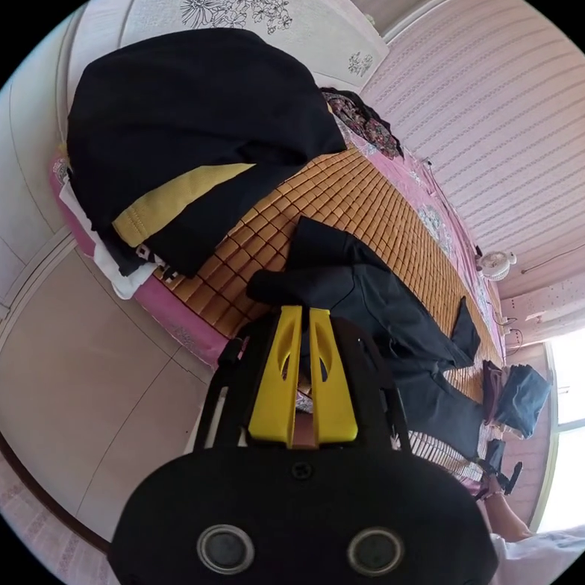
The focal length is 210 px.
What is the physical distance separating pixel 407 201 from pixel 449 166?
3.745 ft

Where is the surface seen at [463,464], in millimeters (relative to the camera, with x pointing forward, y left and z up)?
(384, -546, -555)

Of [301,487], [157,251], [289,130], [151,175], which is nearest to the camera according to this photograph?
[301,487]

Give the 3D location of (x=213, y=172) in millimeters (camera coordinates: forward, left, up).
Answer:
(178, 78, 116)

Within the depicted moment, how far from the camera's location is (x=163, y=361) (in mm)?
587

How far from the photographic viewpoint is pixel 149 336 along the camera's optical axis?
59.2cm

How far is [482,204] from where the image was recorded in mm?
1225

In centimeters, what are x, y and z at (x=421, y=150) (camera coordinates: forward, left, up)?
(125.9, -100.4, 116.3)

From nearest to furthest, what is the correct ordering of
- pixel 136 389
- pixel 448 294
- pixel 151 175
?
pixel 151 175 < pixel 136 389 < pixel 448 294

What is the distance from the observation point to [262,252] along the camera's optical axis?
1.033ft

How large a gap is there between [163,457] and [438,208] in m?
1.719

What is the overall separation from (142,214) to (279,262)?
0.679 ft

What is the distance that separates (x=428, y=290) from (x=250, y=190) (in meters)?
0.572

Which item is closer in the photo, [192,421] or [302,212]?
[302,212]

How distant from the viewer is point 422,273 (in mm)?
564

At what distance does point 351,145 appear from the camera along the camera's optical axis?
2.177ft

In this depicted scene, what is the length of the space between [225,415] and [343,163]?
26.89 inches

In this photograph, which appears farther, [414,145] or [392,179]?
[414,145]

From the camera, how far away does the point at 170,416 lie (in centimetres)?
53.4

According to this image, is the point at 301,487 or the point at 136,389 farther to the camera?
the point at 136,389

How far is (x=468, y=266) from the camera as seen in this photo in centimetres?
93.7

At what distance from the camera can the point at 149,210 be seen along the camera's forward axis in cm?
15.2

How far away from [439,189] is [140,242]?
1791 millimetres
